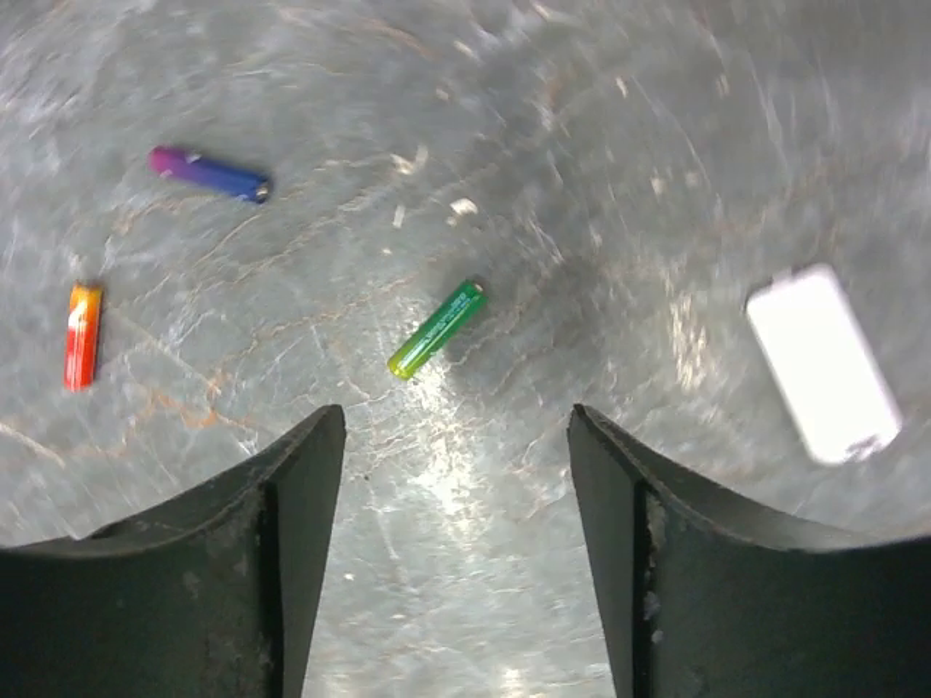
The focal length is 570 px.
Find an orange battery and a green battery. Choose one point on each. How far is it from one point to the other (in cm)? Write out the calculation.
Orange battery: at (85, 297), depth ~ 22.0 cm
Green battery: at (467, 298), depth ~ 19.9 cm
Gap in the image plane ~ 14.9 cm
Depth gap = 22.0 - 19.9 = 2.1 cm
Distance = sqrt(gap in the image plane**2 + depth gap**2) = sqrt(14.9**2 + 2.1**2) = 15.0 cm
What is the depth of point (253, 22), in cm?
19.5
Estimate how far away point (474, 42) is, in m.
0.184
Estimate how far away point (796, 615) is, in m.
0.052
